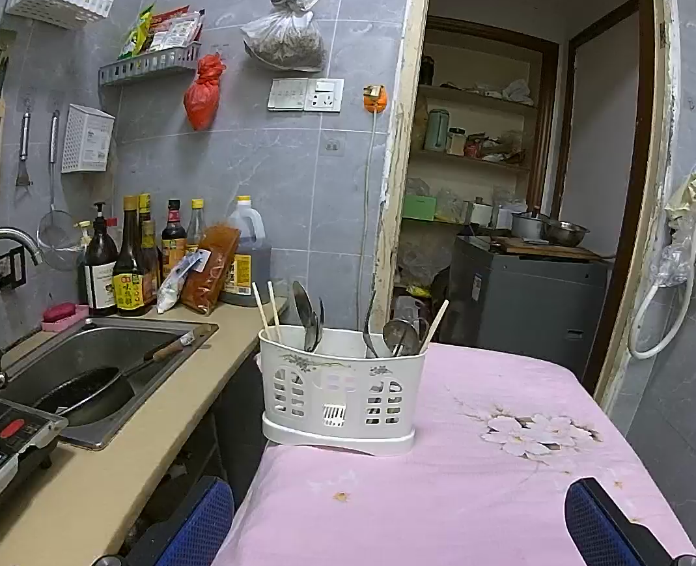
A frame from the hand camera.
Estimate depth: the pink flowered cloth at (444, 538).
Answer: 30.0 centimetres
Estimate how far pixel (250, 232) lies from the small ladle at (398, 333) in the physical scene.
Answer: 55.4 centimetres
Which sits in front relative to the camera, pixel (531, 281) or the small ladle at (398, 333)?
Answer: the small ladle at (398, 333)
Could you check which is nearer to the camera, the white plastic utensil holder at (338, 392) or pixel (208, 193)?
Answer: the white plastic utensil holder at (338, 392)
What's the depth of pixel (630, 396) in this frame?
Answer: 95.3 centimetres
